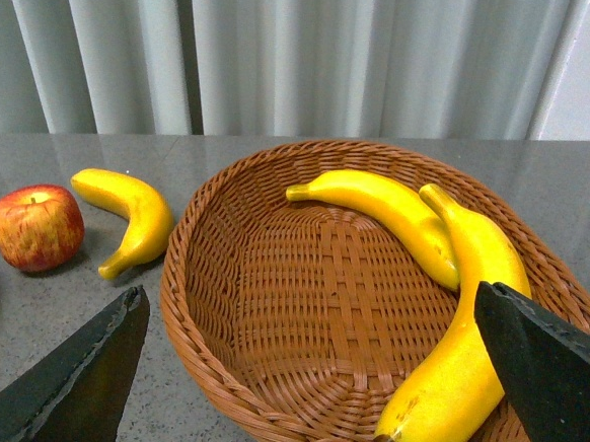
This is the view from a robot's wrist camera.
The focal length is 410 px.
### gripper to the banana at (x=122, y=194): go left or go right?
left

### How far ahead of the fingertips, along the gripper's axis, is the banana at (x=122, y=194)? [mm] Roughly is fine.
271 mm

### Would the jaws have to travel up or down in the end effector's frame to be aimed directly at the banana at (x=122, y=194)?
down

